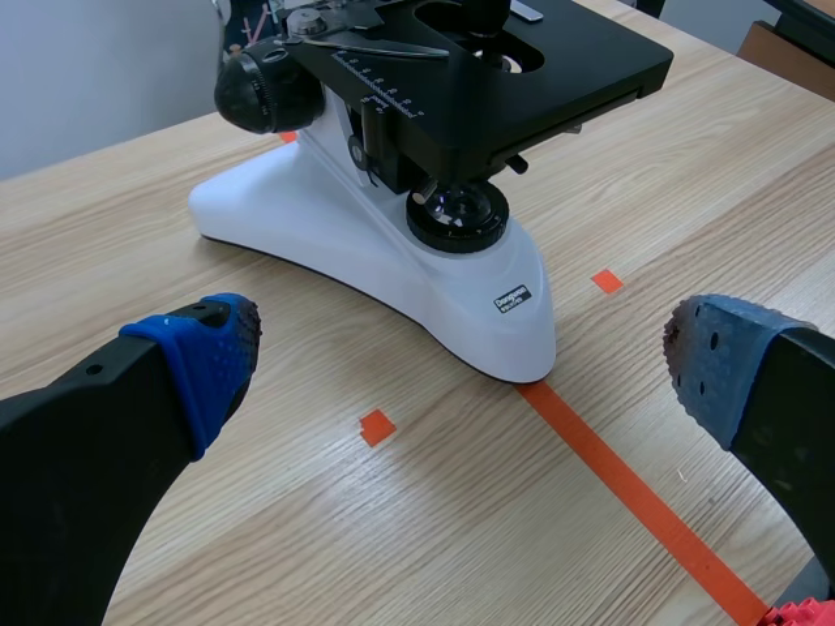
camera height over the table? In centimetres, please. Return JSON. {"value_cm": 29.8}
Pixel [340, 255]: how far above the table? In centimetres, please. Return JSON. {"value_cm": 4.2}
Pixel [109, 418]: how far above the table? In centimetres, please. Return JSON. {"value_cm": 22.9}
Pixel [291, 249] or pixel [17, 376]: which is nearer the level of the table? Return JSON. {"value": "pixel [17, 376]"}
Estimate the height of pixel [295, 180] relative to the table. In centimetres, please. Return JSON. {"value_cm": 5.7}
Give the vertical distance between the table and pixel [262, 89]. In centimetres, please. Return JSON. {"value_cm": 14.3}
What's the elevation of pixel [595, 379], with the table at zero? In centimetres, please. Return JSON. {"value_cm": 0.0}
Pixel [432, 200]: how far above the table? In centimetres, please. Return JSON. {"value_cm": 9.3}
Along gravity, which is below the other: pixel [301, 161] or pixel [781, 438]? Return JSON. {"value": "pixel [301, 161]"}
